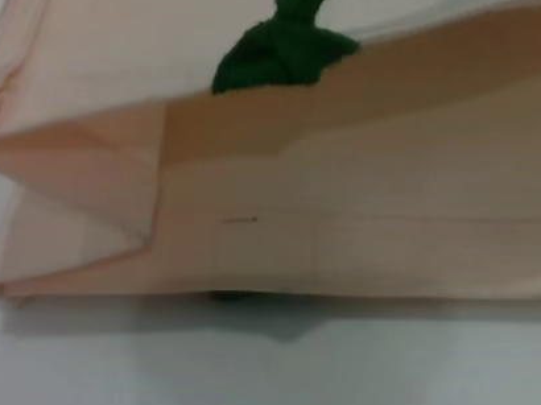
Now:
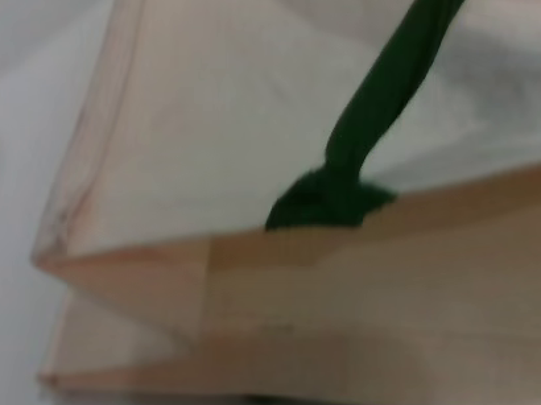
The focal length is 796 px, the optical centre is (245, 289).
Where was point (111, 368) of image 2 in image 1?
[62, 272]
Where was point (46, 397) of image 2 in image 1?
out of view
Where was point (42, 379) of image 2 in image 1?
out of view
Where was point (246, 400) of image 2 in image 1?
[212, 298]
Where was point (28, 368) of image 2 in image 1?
out of view
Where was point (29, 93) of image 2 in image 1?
out of view
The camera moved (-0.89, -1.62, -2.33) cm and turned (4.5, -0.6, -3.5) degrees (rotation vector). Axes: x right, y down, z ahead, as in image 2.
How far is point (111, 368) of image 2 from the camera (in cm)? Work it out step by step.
In image 1: (62, 272)
Lens distortion: small
Without the rotation = (62, 272) rotated by (-4.5, 0.6, 3.5) degrees = (70, 324)
Disparity in y = 324 - 368 = -44 px
Pixels from centre = 324 - 289 = 35 px
Depth = (focal length * move down - pixels from centre * move ahead) / disparity = (796 * (-1.62) - 35 * (-2.33)) / (-44) = (-1289.52 - (-81.55)) / (-44) = -1207.97 / (-44) = 27.5 cm
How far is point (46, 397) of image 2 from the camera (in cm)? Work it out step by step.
In image 1: out of view, so can't triangulate
Estimated depth: about 27.6 cm
